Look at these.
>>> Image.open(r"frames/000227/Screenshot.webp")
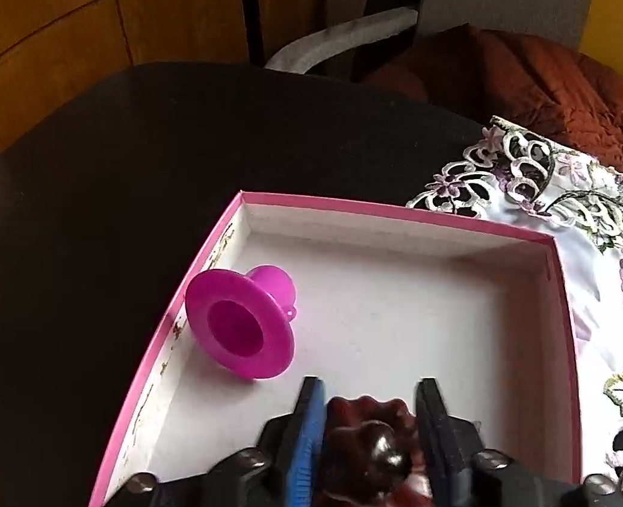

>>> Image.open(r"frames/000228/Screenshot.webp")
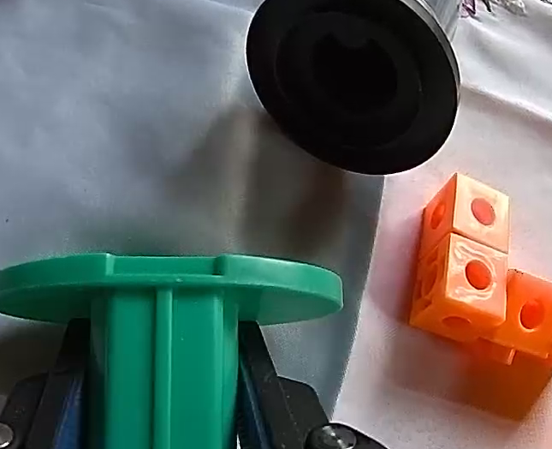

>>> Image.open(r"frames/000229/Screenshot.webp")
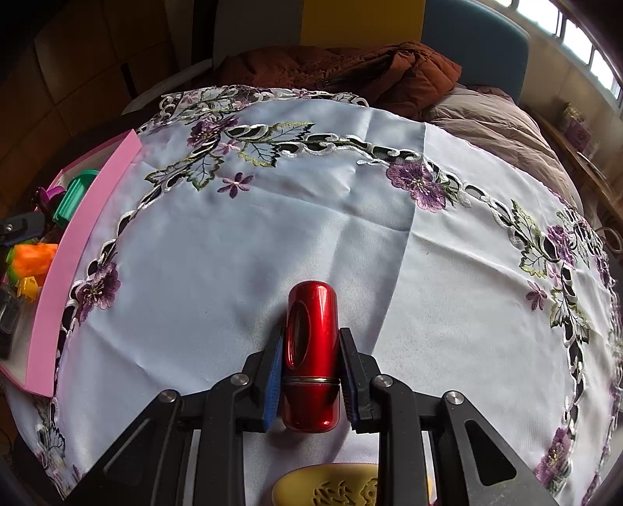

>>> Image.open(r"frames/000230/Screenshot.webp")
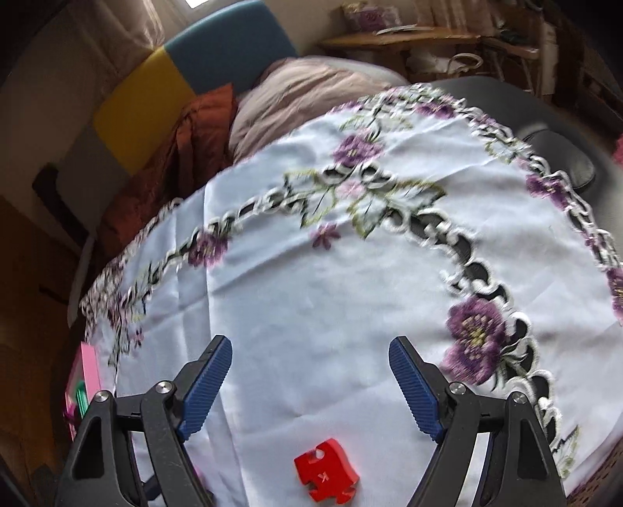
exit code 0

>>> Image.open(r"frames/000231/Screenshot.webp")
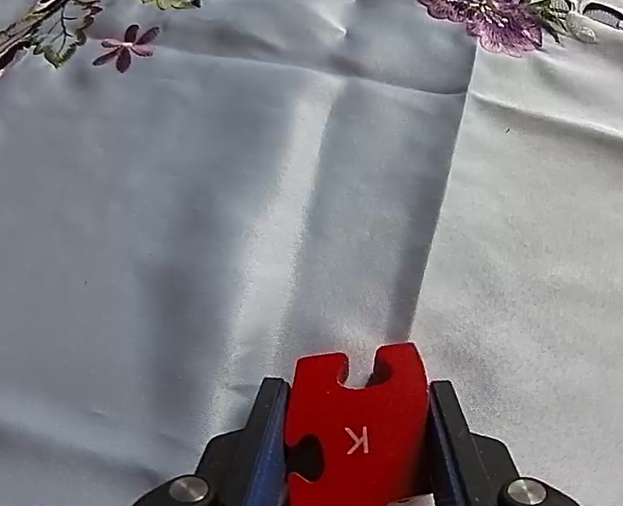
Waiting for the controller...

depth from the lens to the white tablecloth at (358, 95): 170mm
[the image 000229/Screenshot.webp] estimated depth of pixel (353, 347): 100mm
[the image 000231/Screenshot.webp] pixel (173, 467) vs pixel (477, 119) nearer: pixel (173, 467)
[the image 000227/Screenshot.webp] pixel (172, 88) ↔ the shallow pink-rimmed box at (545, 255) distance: 496mm
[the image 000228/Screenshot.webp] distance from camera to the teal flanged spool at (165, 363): 88mm
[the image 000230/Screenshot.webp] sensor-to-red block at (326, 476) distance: 110mm
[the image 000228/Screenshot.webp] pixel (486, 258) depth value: 131mm
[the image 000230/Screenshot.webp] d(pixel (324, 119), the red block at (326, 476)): 410mm
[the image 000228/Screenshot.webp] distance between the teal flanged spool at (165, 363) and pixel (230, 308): 17mm
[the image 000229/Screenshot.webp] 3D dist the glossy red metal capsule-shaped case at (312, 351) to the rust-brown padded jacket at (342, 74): 544mm
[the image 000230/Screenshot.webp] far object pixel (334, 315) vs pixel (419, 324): pixel (334, 315)
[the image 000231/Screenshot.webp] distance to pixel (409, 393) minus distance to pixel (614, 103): -61mm
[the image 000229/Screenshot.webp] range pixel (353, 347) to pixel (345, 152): 170mm
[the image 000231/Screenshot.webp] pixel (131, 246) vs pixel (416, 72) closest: pixel (131, 246)
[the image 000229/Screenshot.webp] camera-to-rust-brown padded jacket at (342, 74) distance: 381mm
